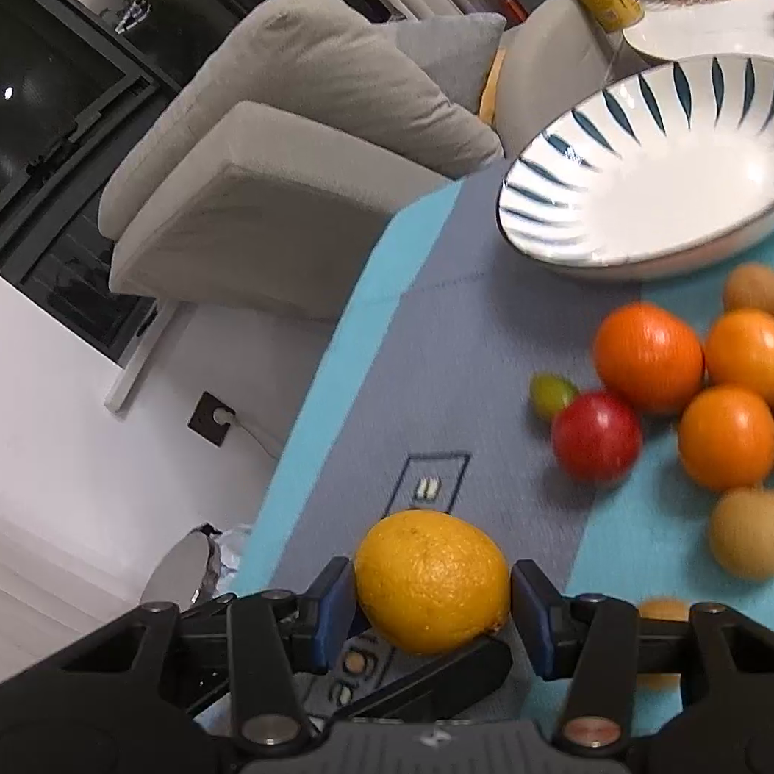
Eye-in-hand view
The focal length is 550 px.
<question>Real dimensions only: which is smaller, the lemon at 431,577 or the small yellow fruit at 754,528?</question>
<answer>the small yellow fruit</answer>
<question>Which vertical direction in the frame gets the striped bowl at 681,166 over to the small yellow fruit at 754,528?</question>
<answer>down</answer>
<question>To get the striped bowl at 681,166 to the lemon, which way does it have to go in the frame: down or up?</question>
<answer>down</answer>
<question>With the camera as the reference point, is the small yellow fruit at 754,528 farther or closer than the striped bowl at 681,166?</question>
<answer>closer</answer>
<question>Hey, can you tell me whether the striped bowl at 681,166 is closer to the camera or farther from it than the lemon?</question>
<answer>farther</answer>
<question>Given that the lemon won't move, must the striped bowl at 681,166 go left or right to reach it?</question>
<answer>left</answer>
